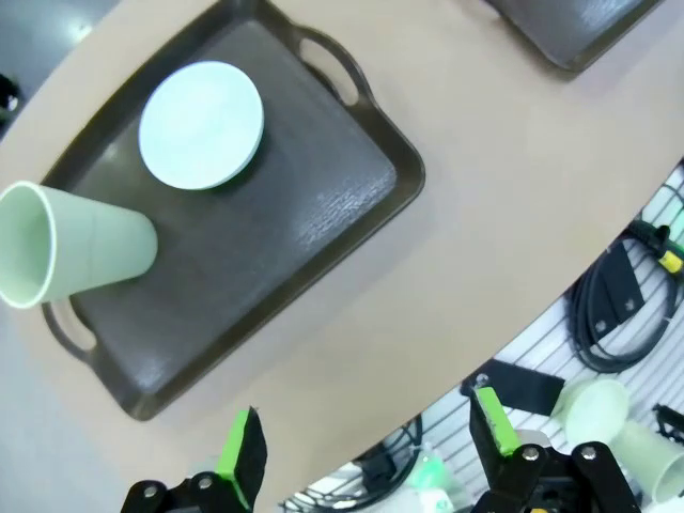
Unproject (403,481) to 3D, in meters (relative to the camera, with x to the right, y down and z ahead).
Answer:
(0.087, 0.308, 0.484)

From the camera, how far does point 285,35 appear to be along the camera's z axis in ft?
1.125

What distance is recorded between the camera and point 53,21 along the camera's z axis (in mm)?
1306

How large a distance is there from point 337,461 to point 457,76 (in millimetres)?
409

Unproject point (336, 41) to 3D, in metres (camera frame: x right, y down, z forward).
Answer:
(-0.006, -0.219, 0.342)

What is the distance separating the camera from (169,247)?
1.197ft

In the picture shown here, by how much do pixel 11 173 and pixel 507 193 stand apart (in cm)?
61.1

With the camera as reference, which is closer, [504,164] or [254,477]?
[254,477]

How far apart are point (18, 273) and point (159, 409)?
0.217 meters

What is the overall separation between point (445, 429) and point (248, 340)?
0.321 meters

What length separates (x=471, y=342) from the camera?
0.355 metres

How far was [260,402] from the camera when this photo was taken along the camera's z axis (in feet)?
1.227

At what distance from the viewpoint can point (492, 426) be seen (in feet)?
0.346

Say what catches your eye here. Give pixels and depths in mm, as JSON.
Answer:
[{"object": "pale green cup", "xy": [92, 250], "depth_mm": 245}]

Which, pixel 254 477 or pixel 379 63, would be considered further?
pixel 379 63

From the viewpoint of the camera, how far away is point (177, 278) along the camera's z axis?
0.367 meters

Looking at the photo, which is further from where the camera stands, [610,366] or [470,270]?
[610,366]

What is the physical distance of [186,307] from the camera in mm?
368
